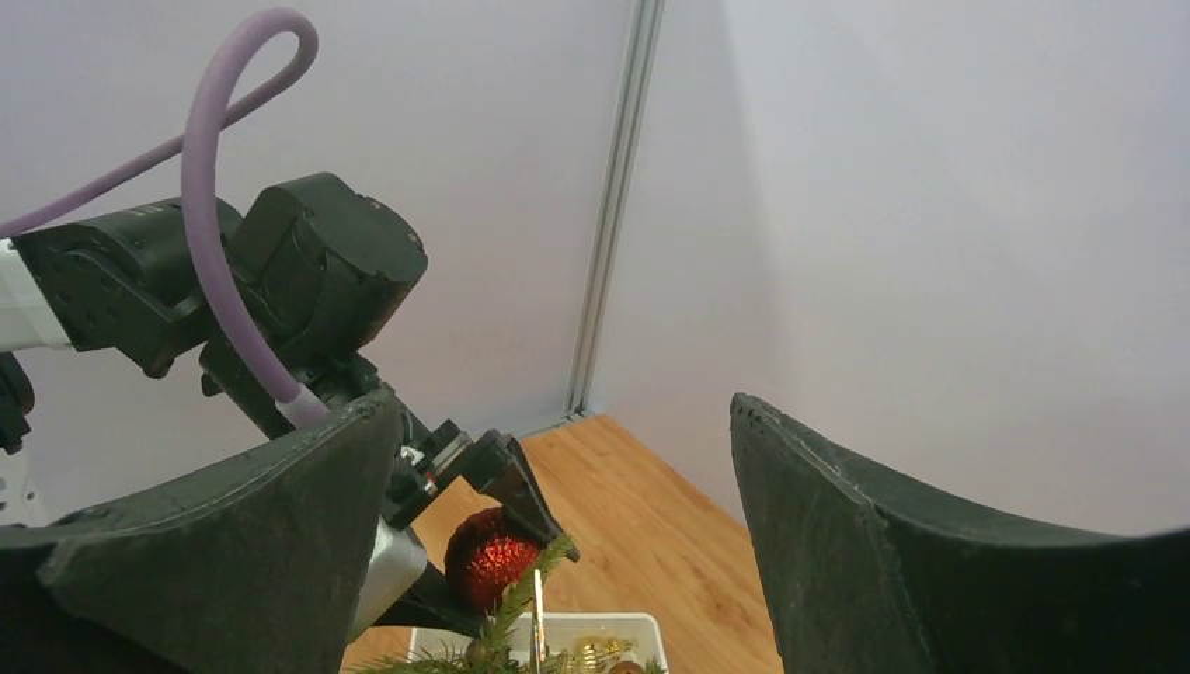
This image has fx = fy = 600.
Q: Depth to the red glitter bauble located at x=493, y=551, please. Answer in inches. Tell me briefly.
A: In camera coordinates, the red glitter bauble located at x=493, y=551 has a depth of 12.3in.
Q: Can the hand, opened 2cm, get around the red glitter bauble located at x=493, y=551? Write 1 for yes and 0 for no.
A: 0
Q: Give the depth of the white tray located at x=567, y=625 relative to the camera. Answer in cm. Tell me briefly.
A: The white tray located at x=567, y=625 appears at a camera distance of 68.2cm.
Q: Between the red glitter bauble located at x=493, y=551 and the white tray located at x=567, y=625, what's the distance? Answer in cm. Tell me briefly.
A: Straight-line distance, the red glitter bauble located at x=493, y=551 to the white tray located at x=567, y=625: 43.1cm.
